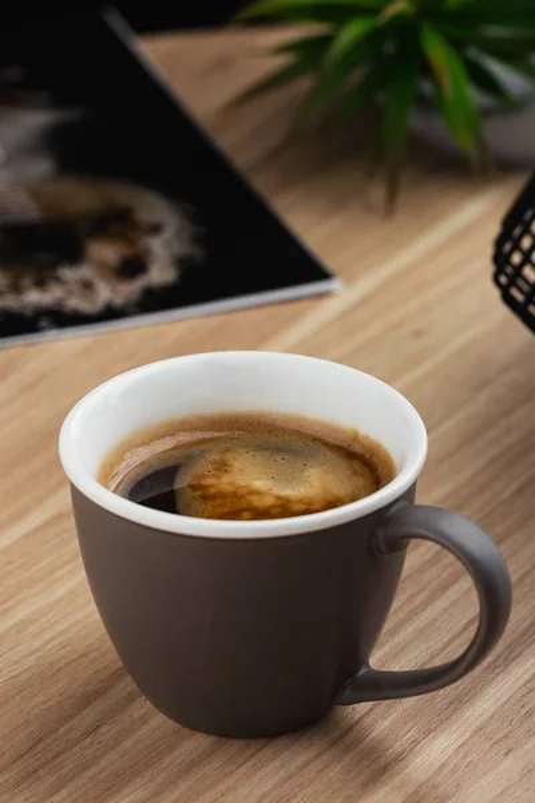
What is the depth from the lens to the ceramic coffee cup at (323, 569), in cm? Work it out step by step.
Edge pixels: (82, 561), (504, 561)
Physical size across the view ~ 10.4 cm
Apparent size = 504 - 82 = 422 px
Focal length ~ 2010 px
Distance = focal length * physical size / apparent size = 2010 * 10.4 / 422 = 49.5 cm
